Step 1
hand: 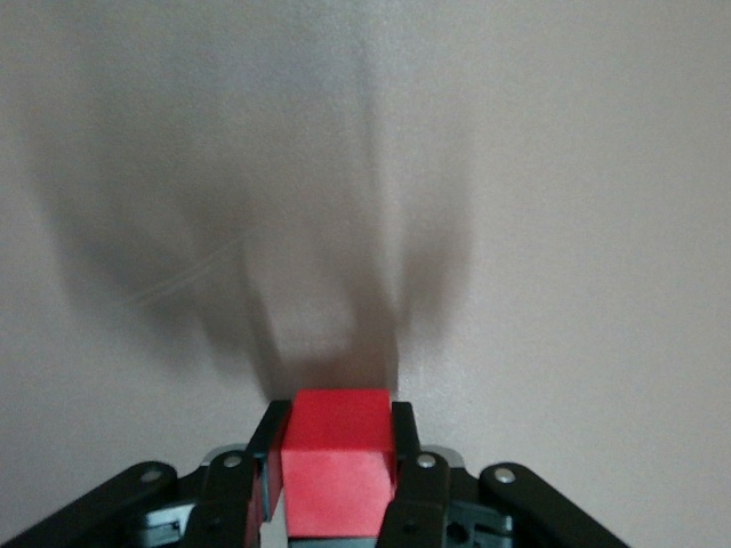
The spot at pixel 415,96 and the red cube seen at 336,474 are 0.120 m apart.
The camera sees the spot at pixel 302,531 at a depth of 0.135 m.
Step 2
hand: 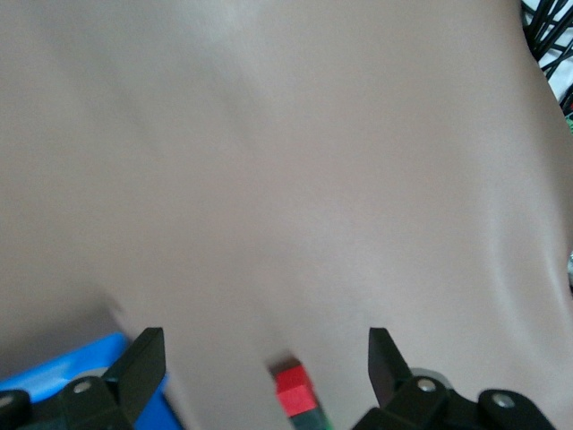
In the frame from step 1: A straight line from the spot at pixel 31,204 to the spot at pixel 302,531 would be 0.139 m long.
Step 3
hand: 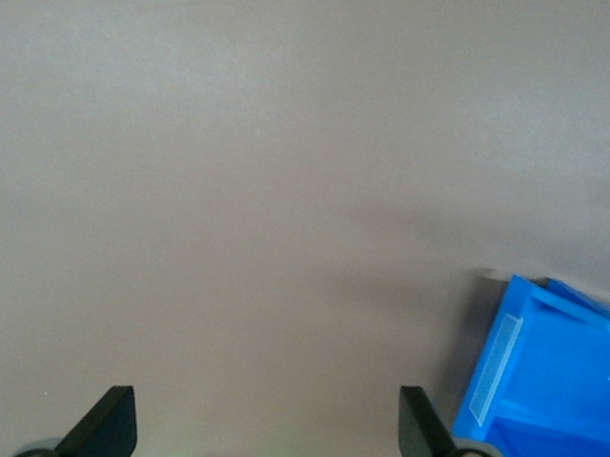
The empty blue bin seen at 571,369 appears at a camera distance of 0.627 m.
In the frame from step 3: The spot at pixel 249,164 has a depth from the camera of 0.578 m.
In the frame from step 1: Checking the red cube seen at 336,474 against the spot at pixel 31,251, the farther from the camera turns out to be the spot at pixel 31,251.
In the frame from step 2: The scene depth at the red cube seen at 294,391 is 0.384 m.
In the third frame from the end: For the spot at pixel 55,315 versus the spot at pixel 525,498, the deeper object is the spot at pixel 55,315.
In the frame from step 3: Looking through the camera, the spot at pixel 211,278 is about 0.610 m away.
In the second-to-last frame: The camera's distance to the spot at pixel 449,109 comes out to 0.367 m.
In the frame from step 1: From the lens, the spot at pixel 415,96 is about 0.143 m away.
